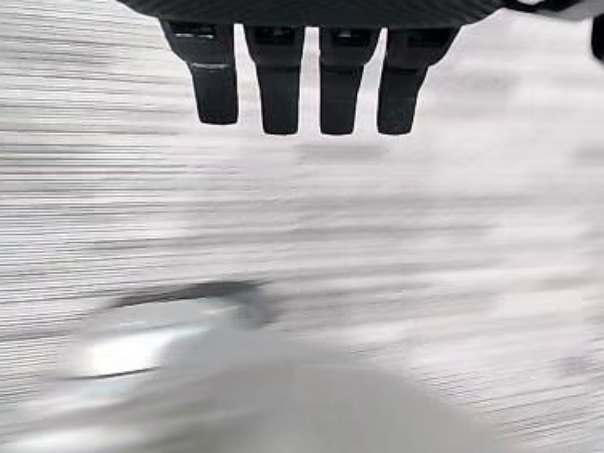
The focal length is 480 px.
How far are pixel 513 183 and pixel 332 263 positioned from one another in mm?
308

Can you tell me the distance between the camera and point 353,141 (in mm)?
626

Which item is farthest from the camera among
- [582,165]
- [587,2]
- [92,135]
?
[582,165]

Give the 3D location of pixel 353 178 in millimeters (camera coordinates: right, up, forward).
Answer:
(68, 64, 634)

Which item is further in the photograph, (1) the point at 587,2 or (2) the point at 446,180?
(2) the point at 446,180

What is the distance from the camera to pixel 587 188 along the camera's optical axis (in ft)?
2.465

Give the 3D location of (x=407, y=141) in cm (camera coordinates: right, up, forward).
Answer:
(14.5, 11.7, 65.0)

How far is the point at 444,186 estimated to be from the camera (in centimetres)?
67.4

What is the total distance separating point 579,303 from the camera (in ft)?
2.454

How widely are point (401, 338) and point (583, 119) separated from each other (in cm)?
46.0

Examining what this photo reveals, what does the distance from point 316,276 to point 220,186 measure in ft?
0.539

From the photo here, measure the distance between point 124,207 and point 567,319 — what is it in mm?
654

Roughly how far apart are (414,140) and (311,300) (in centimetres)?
25.6

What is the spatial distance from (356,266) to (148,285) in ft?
0.840

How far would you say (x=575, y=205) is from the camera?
745mm

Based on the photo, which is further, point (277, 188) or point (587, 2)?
point (277, 188)

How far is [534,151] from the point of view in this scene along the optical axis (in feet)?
2.351

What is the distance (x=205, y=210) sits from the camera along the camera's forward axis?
0.572m

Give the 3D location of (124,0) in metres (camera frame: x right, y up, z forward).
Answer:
(-0.026, 0.034, 0.071)

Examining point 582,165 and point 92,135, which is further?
point 582,165

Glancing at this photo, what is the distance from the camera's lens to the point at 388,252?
0.652 meters

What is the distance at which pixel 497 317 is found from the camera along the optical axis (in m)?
0.705

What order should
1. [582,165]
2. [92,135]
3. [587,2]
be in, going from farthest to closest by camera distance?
[582,165], [92,135], [587,2]
